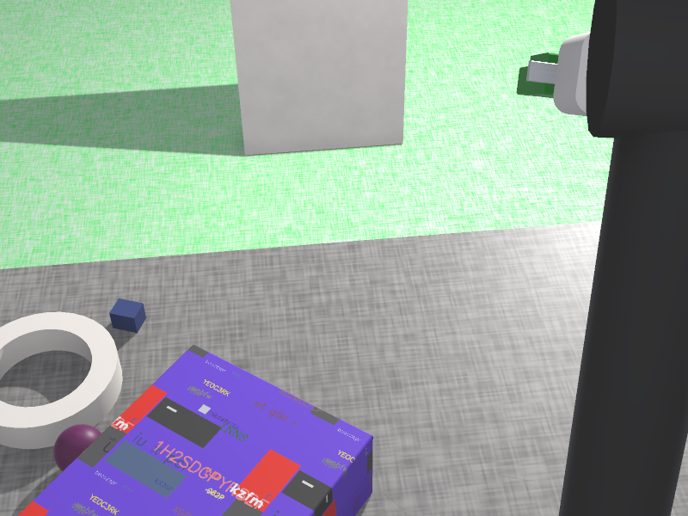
[INFO] the point at column 125, row 488 or the point at column 40, row 103 farther away: point at column 40, row 103
[INFO] the block near column 127, row 316 depth (from camera) (cm): 78
[INFO] farther from viewpoint the point at column 64, row 451 vs the point at column 222, row 347: point at column 222, row 347
[INFO] foreground pick, the point at column 23, row 148 vs the point at column 630, row 54: point at column 630, row 54
[INFO] depth of the point at column 284, row 472 (cm): 61
